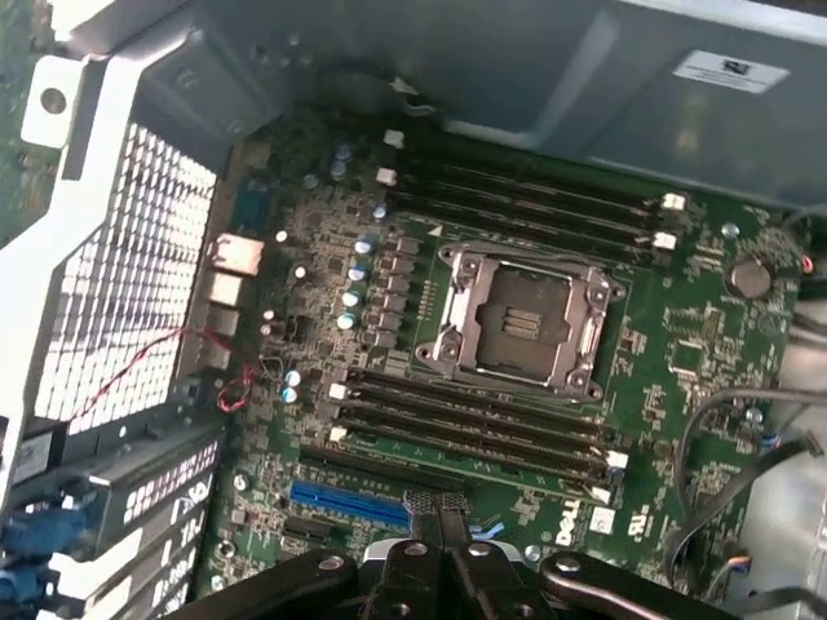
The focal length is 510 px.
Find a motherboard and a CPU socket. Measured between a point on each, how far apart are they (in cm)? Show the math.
Motherboard: at (498, 326), depth ≈ 27.5 cm
CPU socket: at (523, 315), depth ≈ 27.6 cm
Gap in the image plane ≈ 1.5 cm
Depth gap = 27.6 - 27.5 = 0.1 cm
Straight-line distance = sqrt(gap in the image plane^2 + depth gap^2) = sqrt(1.5^2 + 0.1^2) = 1.5 cm
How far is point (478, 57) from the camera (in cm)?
20.0
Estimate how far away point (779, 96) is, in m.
0.174
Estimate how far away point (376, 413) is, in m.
0.275
